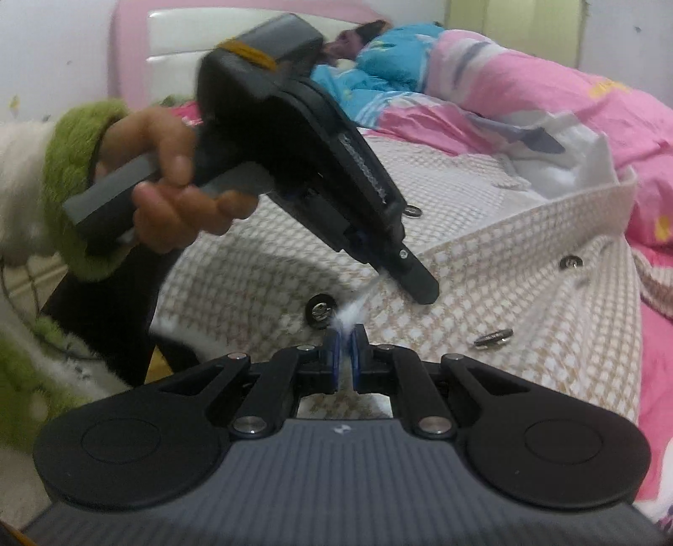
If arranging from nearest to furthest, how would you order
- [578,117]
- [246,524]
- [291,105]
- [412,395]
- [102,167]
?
[246,524] < [412,395] < [291,105] < [102,167] < [578,117]

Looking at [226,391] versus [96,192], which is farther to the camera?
[96,192]

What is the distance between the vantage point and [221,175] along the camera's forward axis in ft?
0.533

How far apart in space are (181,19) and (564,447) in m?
1.354

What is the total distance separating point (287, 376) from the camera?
7.9 cm

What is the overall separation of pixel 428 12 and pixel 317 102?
2408 mm

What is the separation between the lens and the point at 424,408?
0.064 meters

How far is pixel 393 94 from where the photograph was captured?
2.715 ft

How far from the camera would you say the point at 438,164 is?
1.748ft

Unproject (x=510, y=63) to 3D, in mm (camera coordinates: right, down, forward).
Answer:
(344, -417, 475)

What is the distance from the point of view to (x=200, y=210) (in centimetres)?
15.5

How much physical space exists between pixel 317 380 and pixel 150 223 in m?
0.124

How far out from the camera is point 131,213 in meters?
0.143

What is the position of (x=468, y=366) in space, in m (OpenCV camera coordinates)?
(0.037, 0.029, 0.083)

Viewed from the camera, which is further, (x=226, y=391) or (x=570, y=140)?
(x=570, y=140)

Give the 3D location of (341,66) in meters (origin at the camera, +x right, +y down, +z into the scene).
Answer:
(-0.005, -0.877, 1.181)

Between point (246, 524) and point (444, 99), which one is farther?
point (444, 99)

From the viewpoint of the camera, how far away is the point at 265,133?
0.472 feet

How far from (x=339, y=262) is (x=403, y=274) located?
0.291 feet

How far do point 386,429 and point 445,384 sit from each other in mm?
31

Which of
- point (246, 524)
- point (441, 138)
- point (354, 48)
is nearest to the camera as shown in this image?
point (246, 524)

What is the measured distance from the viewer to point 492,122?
1.815 ft

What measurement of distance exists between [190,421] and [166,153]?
0.460ft
